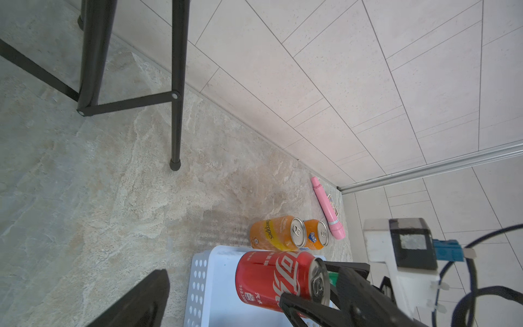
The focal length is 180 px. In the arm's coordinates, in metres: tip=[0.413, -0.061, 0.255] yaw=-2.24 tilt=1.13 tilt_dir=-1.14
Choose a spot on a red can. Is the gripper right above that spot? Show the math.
Red can: pixel (280, 280)
Spot straight below the gripper: (132, 273)
Error right in the image ~ 0.122 m
Error up in the image ~ -0.008 m
Image right, in the arm's axes = (cos(yaw), sin(yaw)) = (cos(-2.24), sin(-2.24)) = (-0.620, -0.784)
Image up, in the arm's axes = (-sin(yaw), cos(yaw)) = (0.784, -0.620)
Move = error right * image right + error up * image up = 0.122 * (-0.620, -0.784) + (-0.008) * (0.784, -0.620) = (-0.082, -0.091) m
Target = tip + move = (0.413, -0.061) + (-0.082, -0.091) = (0.331, -0.152) m
Length of the move = sqrt((-0.082)**2 + (-0.091)**2) = 0.122 m
Lined up (within 0.02 m)? 0.122 >= 0.02, so no
